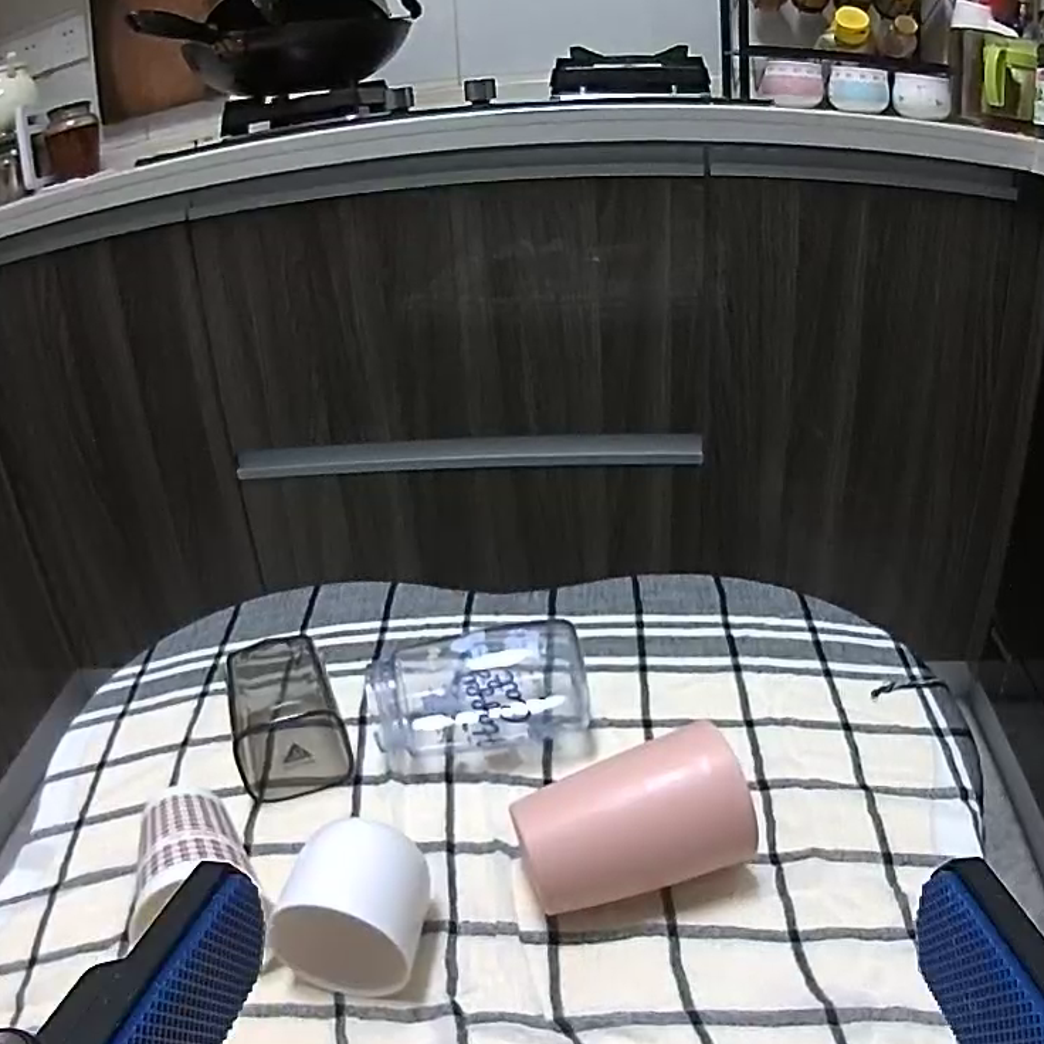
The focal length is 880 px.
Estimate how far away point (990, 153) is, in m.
0.769
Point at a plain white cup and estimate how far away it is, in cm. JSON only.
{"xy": [351, 905], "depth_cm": 34.2}
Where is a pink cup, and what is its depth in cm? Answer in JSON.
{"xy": [658, 816], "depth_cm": 39.1}
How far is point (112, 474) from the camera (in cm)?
104.6
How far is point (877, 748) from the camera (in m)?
0.498
